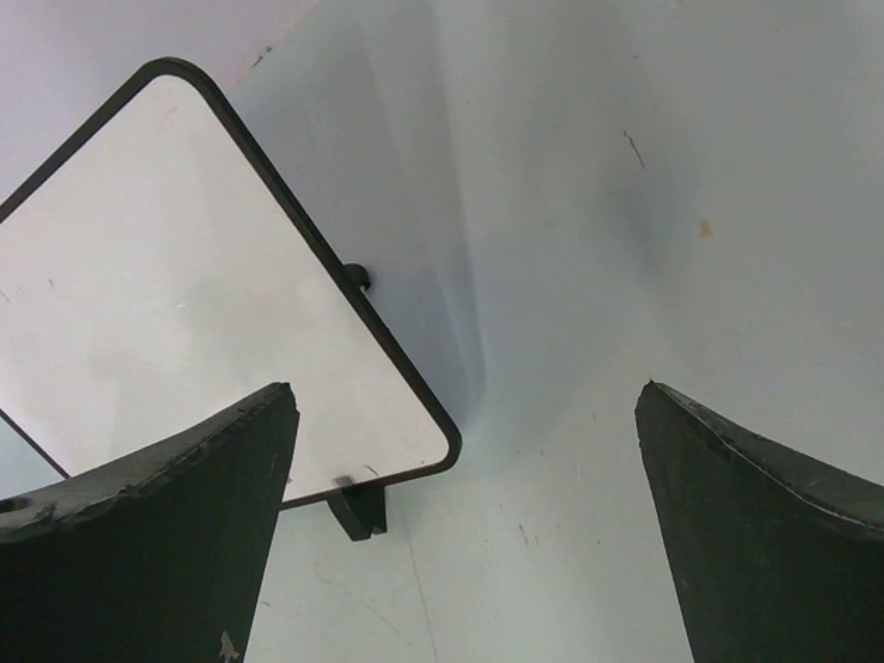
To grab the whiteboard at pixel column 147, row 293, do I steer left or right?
Left.
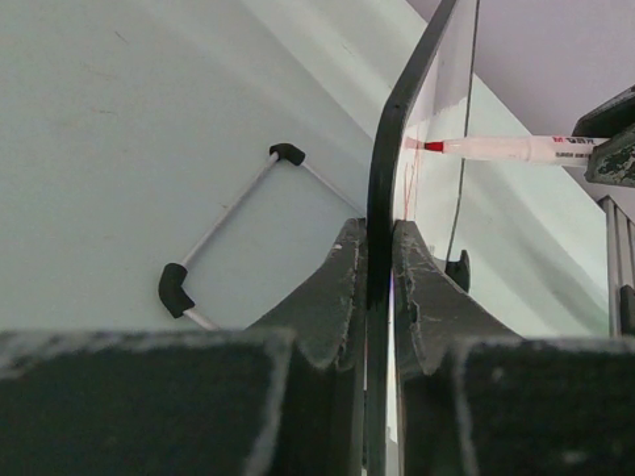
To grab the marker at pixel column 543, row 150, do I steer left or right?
Right.
